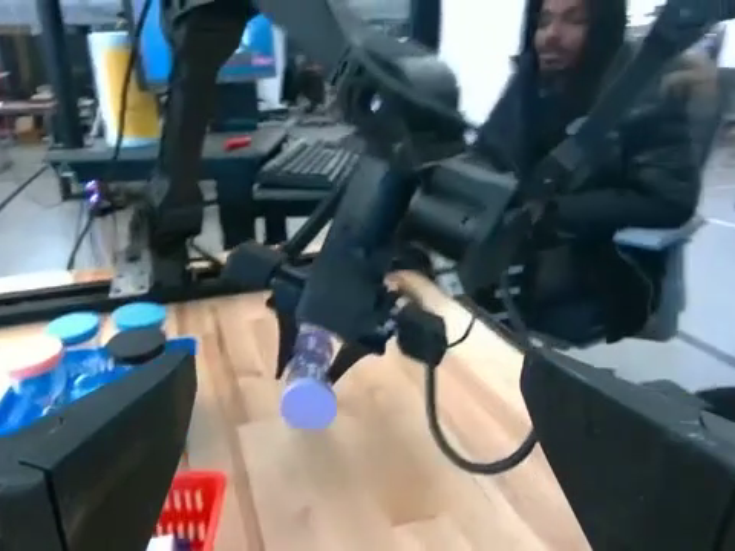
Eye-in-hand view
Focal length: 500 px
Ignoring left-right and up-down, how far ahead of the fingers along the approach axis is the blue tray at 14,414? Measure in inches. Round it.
Something like 9in.
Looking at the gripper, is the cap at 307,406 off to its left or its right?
Left!
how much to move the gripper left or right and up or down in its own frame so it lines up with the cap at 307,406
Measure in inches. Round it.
You'd move 1in left and 7in down.
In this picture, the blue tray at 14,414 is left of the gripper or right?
Easy: left.
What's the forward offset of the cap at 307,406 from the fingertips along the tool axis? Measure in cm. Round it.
Looks like 24cm.
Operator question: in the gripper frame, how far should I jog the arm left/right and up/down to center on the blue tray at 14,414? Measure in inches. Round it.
Move 10in left and 7in down.
